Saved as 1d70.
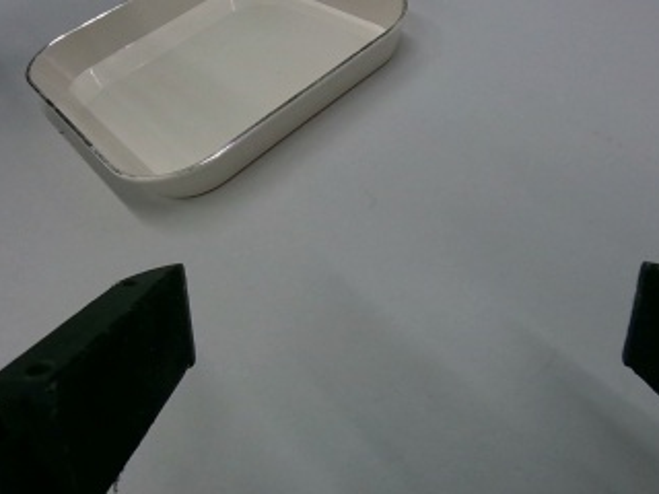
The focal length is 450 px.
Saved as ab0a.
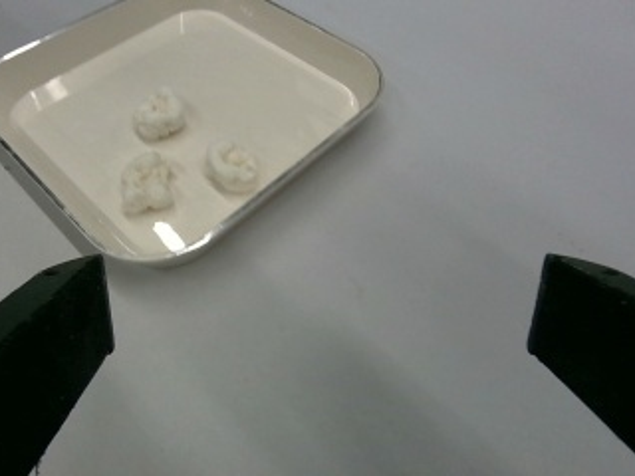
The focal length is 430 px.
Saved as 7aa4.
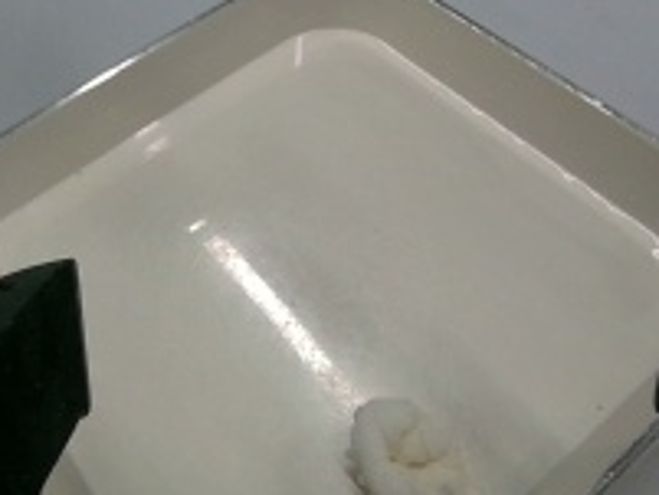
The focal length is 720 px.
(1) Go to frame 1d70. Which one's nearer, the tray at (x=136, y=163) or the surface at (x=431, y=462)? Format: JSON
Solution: {"answer": "surface at (x=431, y=462)"}
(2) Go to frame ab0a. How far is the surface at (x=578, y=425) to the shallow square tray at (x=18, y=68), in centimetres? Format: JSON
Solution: {"answer_cm": 27.5}
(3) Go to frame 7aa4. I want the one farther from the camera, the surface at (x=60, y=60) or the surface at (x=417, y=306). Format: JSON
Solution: {"answer": "surface at (x=60, y=60)"}
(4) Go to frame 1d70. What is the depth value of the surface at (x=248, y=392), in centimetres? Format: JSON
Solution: {"answer_cm": 13.0}
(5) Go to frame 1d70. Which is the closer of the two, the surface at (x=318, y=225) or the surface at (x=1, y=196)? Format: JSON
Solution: {"answer": "surface at (x=318, y=225)"}
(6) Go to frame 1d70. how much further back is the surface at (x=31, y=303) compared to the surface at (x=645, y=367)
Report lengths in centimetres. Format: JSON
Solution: {"answer_cm": 8.7}
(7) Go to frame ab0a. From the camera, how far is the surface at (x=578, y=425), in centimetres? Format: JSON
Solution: {"answer_cm": 14.3}
